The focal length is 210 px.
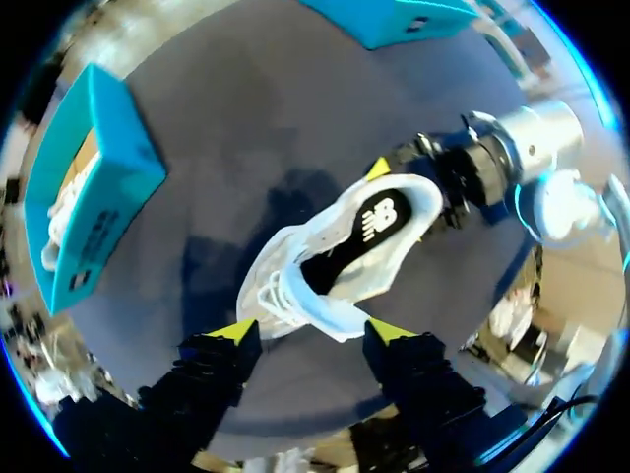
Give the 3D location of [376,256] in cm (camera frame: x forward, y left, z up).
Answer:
(24.4, -7.6, -1.8)

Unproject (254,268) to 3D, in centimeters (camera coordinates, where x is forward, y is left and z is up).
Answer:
(24.5, 7.1, -3.3)

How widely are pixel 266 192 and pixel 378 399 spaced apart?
18.59 inches

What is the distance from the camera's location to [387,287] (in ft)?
0.61

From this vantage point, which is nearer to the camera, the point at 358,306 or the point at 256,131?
the point at 256,131

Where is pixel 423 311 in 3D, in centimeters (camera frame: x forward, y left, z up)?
(32.4, -20.0, -12.7)

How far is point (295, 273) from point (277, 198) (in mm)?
124

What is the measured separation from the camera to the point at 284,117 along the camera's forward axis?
0.26 meters

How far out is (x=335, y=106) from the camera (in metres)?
0.26

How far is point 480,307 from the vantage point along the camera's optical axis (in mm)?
346

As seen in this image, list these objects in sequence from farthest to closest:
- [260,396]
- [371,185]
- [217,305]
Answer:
1. [260,396]
2. [217,305]
3. [371,185]

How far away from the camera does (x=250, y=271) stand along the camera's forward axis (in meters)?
0.25

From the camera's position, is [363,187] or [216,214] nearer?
[363,187]

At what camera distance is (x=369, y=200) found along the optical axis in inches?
9.91

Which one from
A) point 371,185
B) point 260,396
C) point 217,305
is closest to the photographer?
point 371,185

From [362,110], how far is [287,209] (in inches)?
7.56

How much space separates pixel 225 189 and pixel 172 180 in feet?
0.31

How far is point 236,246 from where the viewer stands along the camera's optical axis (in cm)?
27.8

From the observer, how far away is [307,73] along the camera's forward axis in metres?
0.25

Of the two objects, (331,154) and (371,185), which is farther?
(331,154)

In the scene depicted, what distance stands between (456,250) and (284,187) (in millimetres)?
315

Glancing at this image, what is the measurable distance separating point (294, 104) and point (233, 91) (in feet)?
0.34

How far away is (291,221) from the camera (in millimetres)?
281
